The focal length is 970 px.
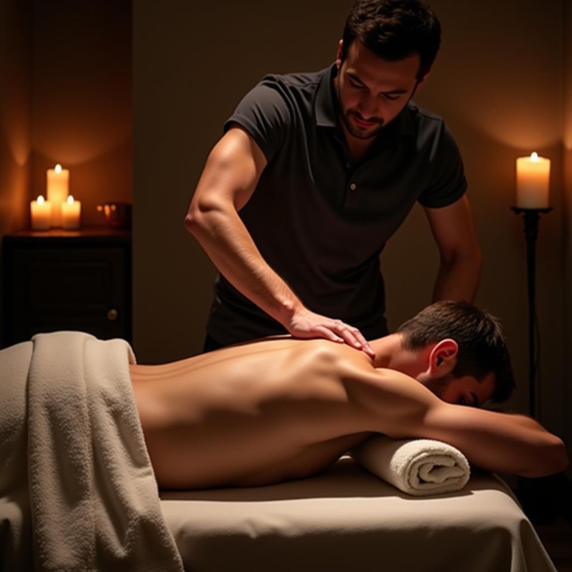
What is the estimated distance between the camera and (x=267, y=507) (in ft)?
5.70

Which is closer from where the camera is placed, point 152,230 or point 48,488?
point 48,488

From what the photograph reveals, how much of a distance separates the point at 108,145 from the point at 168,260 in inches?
27.7

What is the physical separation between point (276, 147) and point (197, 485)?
0.83m

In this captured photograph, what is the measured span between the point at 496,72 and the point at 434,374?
2.00m

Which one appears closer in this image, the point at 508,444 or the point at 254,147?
the point at 508,444

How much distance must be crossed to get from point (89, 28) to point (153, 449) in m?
2.69

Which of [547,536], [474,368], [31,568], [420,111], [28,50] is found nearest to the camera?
[31,568]

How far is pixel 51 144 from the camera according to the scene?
13.4 ft

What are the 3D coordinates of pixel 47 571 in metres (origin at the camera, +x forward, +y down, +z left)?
(1.59, 0.47, 0.39)

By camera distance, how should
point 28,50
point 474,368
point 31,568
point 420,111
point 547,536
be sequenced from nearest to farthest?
point 31,568 < point 474,368 < point 420,111 < point 547,536 < point 28,50

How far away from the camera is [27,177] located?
402cm

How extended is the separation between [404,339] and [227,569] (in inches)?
25.6

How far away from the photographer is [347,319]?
8.08 feet

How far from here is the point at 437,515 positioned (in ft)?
5.62

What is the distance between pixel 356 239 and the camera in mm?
2389

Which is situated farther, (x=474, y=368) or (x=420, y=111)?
(x=420, y=111)

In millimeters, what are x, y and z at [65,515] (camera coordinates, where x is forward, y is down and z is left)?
(1647, 391, 376)

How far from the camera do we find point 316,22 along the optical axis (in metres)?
3.63

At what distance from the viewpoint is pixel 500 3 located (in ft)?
12.0

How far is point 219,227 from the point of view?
208 centimetres

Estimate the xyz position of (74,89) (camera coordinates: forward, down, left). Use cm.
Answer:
(408, -83, 89)

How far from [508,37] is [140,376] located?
7.69 ft
